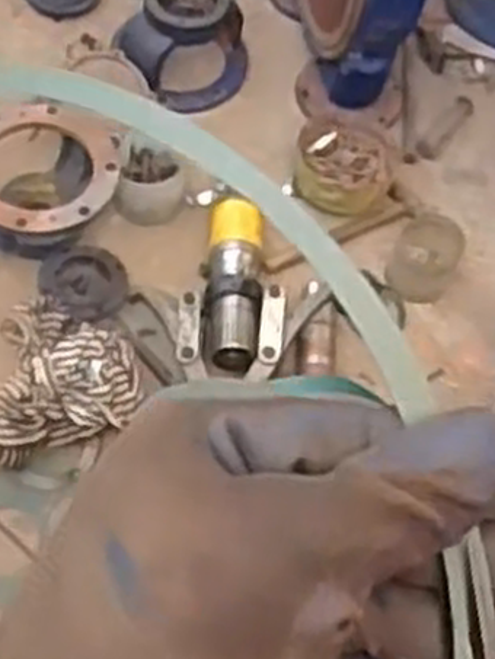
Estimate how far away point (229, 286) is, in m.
1.702
